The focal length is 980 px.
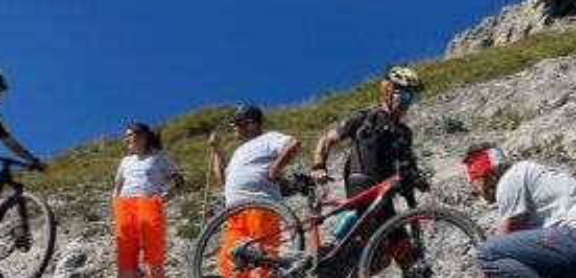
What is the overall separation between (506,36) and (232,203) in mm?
37543

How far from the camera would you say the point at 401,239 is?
31.5 ft

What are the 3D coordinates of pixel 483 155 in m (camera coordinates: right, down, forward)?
(1.70, 0.14, 8.45)

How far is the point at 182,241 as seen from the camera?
1765 centimetres

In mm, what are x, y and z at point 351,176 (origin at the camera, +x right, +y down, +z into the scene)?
(684, 402, 10505)

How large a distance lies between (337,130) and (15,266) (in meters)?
5.17

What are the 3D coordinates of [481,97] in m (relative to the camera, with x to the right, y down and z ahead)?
(4.34, -0.94, 21.86)

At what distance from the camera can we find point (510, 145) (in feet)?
57.0

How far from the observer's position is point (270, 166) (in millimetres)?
11398

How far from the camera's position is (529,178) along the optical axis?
8.29 meters

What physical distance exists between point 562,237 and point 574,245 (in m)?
0.12

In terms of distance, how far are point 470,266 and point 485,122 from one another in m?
8.85

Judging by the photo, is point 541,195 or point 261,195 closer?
point 541,195

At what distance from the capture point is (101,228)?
1918 cm

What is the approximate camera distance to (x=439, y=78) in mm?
27336

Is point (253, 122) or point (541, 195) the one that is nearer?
point (541, 195)

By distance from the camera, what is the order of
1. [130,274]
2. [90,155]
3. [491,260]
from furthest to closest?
[90,155], [130,274], [491,260]

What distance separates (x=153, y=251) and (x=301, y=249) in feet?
8.44

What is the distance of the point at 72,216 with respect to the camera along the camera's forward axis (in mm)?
20146

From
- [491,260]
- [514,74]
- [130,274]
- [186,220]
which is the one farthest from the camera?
[514,74]

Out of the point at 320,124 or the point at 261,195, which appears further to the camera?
the point at 320,124

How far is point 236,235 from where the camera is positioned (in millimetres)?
11087

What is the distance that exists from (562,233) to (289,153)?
161 inches
